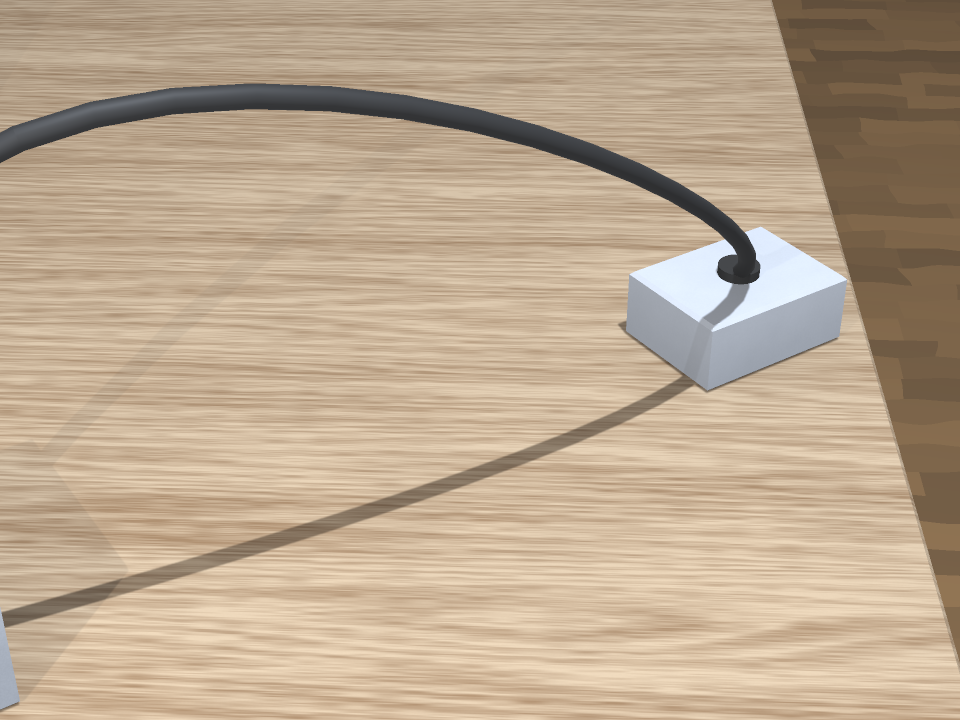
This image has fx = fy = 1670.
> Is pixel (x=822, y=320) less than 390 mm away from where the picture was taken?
No
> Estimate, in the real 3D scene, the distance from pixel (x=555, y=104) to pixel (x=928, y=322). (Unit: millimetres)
1287 mm
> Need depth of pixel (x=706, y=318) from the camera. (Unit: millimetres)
800 mm
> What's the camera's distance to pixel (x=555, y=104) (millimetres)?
1088 mm
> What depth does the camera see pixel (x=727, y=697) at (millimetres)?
643 mm
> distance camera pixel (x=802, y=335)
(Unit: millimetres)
835 mm
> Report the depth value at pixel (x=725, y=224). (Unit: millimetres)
733 mm
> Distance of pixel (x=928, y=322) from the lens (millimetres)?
2245 mm
